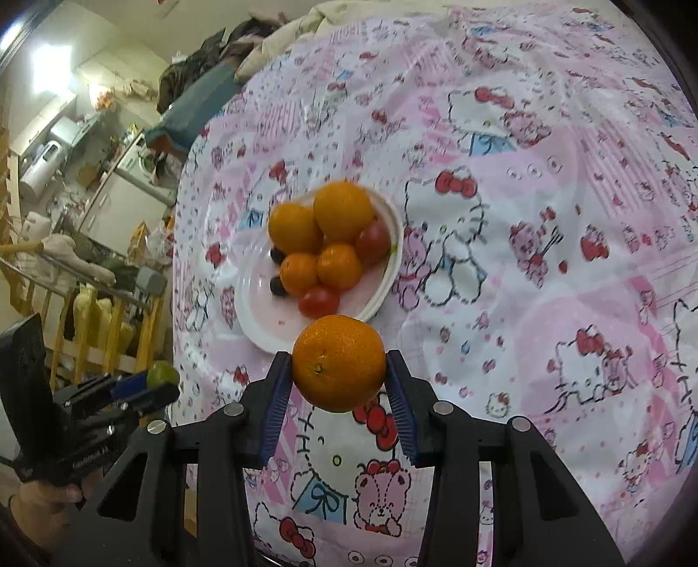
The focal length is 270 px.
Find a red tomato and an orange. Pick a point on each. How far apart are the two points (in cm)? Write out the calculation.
Red tomato: pixel (321, 302), depth ≈ 23.7 cm
Orange: pixel (338, 359), depth ≈ 10.9 cm
Difference in the image plane ≈ 2.4 cm
Depth difference = 23.7 - 10.9 = 12.8 cm
Total distance = √(difference in the image plane² + depth difference²) = √(2.4² + 12.8²) = 13.0 cm
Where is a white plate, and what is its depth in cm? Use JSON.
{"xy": [272, 322], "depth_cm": 27.7}
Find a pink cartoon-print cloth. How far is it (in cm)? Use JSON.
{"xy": [532, 142], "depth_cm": 18.1}
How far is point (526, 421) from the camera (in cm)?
6.2
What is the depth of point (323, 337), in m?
0.11
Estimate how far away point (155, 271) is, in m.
1.70
